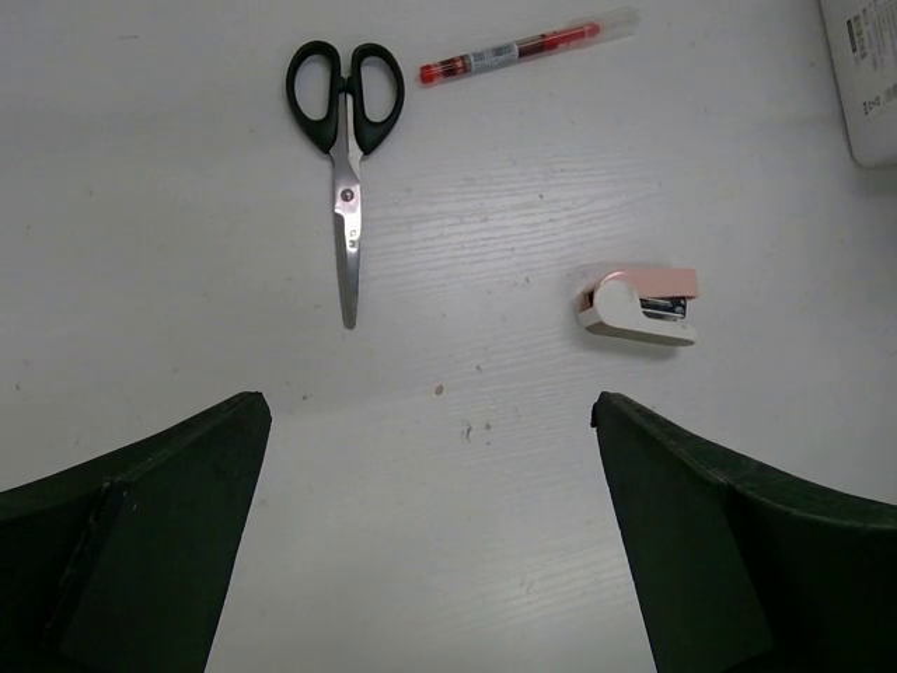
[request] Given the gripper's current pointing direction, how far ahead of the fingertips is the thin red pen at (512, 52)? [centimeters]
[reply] ~24.8 centimeters.
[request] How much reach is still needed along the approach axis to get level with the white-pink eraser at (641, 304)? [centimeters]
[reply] ~12.0 centimeters.
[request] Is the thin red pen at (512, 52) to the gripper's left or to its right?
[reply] Right.
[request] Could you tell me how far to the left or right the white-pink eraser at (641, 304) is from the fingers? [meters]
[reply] 0.108 meters to the right.
